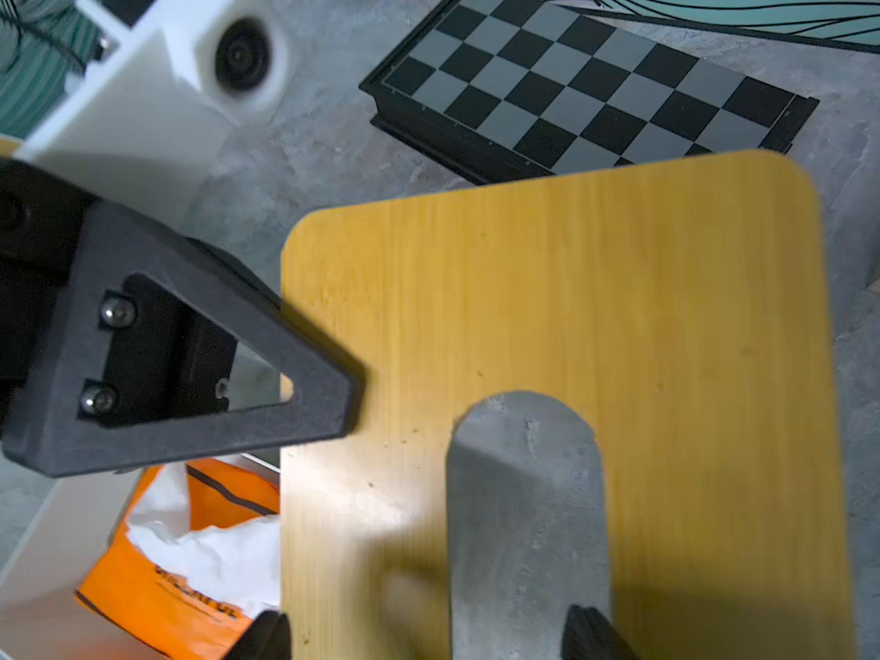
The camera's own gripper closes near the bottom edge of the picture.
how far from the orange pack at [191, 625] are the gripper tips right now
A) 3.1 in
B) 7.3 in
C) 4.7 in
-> B) 7.3 in
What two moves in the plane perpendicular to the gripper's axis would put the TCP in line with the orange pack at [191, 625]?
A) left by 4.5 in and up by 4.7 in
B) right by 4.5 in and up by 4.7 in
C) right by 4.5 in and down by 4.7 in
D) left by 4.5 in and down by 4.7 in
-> D) left by 4.5 in and down by 4.7 in
